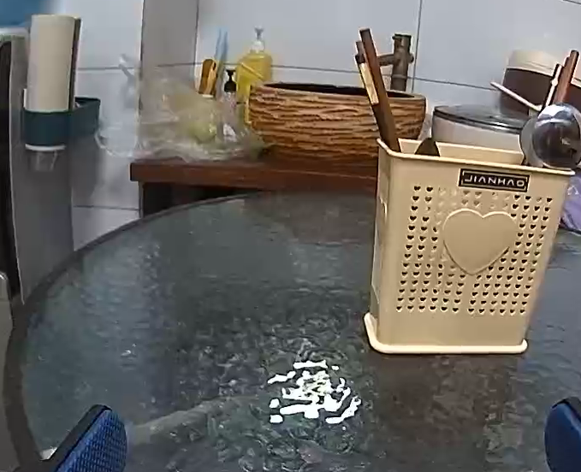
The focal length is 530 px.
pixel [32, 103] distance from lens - 818 mm.
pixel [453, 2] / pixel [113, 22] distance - 877 mm.
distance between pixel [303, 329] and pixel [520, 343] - 184 mm.
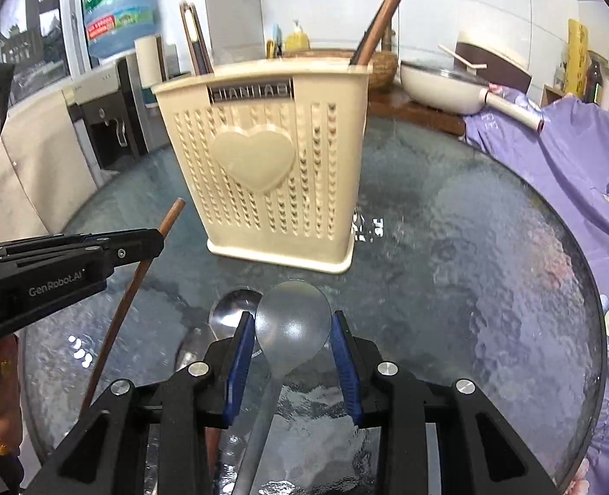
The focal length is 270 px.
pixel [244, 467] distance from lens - 115 mm.
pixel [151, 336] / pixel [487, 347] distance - 266 mm.
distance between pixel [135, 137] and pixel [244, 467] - 919 mm.
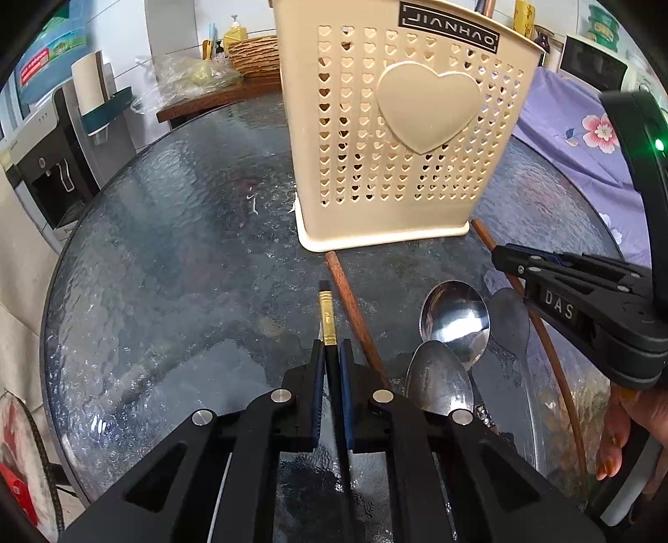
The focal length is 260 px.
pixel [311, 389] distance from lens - 86 mm.
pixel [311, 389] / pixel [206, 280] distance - 114 mm.
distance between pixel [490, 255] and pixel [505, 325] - 63 mm.
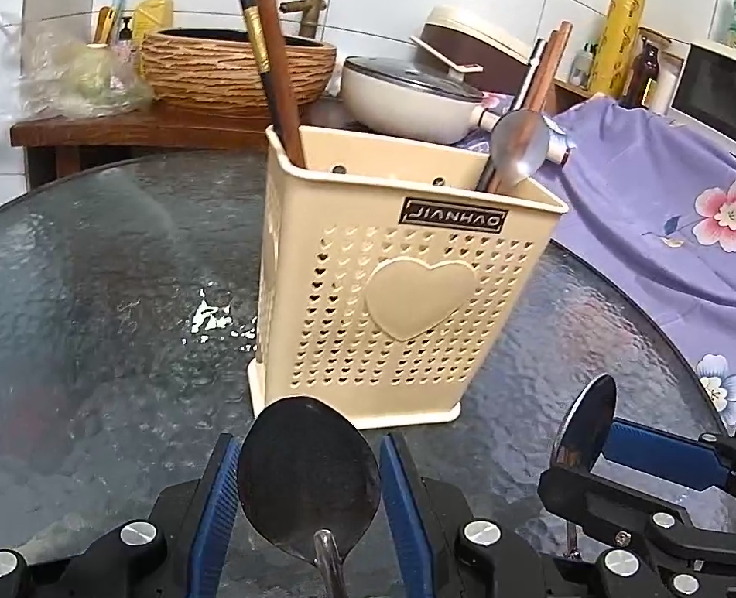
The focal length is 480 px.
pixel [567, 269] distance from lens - 574 mm.
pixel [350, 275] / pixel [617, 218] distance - 780 mm.
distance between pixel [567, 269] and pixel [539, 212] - 397 mm.
